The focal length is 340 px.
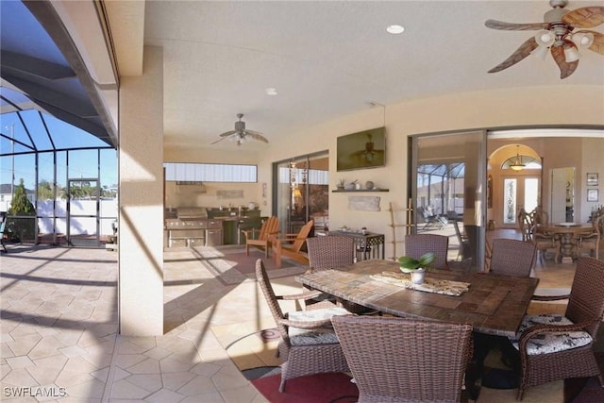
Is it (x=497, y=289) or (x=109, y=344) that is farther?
(x=109, y=344)

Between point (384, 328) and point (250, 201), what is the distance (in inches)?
355

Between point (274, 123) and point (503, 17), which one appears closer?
point (503, 17)

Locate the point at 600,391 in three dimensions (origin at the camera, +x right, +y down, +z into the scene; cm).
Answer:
(194, 124, 224)

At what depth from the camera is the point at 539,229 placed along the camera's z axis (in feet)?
20.1

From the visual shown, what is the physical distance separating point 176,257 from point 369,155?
4.42 metres

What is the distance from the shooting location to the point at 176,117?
618 centimetres

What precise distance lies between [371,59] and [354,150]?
2477 mm

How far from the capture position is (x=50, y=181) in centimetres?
677

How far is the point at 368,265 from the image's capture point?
10.4 ft

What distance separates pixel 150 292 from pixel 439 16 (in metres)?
3.34

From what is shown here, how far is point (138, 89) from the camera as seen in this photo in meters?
3.05

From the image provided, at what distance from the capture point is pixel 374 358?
1.44 meters

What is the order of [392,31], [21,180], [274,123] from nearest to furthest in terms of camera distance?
[392,31] → [21,180] → [274,123]

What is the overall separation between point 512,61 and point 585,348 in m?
2.08

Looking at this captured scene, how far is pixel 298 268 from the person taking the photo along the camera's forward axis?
6.05m

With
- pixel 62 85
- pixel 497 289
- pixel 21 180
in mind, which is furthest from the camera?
pixel 21 180

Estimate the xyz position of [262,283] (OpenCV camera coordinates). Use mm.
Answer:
(-247, 518, 2174)

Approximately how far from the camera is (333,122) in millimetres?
6543

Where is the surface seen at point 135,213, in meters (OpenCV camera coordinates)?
(-1.48, 0.11, 3.05)

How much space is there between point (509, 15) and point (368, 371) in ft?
9.29

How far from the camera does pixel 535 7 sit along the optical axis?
2.56 meters

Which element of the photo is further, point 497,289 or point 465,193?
point 465,193
